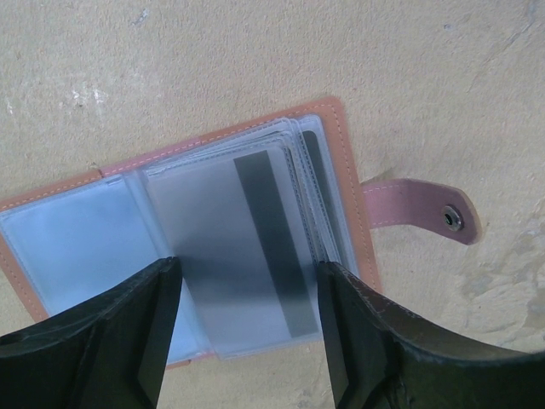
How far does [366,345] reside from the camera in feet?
0.27

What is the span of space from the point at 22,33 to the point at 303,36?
0.10 m

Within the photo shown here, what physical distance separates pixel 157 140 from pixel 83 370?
0.10 metres

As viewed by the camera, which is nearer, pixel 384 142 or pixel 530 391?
pixel 530 391

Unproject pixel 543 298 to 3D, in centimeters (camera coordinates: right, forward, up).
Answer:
(14.1, 19.0, -4.9)

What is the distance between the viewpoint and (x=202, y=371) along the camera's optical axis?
7.46 inches

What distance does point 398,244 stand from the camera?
0.567 ft

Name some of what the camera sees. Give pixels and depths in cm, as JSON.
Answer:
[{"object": "top credit card", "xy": [242, 221], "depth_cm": 14.5}]

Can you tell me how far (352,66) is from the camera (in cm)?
14.5

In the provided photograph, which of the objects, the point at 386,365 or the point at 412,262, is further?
the point at 412,262

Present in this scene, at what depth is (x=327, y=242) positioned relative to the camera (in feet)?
0.49

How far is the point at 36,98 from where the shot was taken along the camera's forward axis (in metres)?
0.14

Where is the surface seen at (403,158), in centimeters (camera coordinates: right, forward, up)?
(5.7, 15.9, 2.0)

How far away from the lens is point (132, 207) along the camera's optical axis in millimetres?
147

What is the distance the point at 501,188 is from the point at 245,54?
128 mm

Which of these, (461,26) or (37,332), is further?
(461,26)

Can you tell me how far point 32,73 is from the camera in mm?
138

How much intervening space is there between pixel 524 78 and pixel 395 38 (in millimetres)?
59
